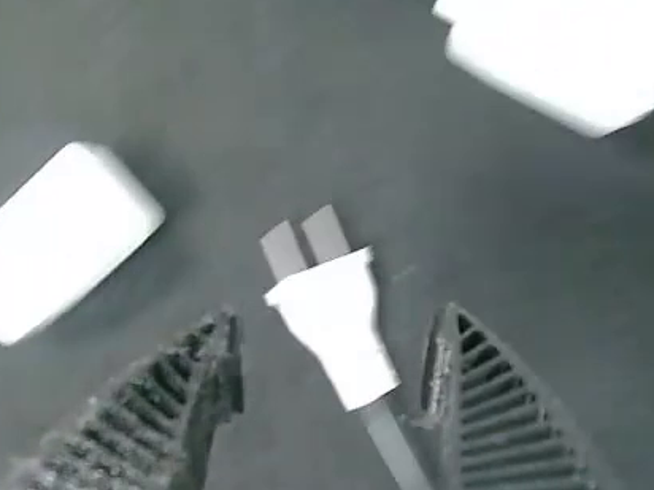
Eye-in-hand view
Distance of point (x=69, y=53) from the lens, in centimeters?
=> The camera is 20.6 cm from point (x=69, y=53).
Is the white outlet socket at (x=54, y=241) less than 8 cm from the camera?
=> nope
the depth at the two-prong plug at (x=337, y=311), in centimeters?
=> 19.1 cm.
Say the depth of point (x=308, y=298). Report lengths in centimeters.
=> I'd say 19.1 cm.
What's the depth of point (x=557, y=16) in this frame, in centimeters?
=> Around 17.9 cm.
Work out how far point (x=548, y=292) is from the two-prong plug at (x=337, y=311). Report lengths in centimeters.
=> That's roughly 5.5 cm.
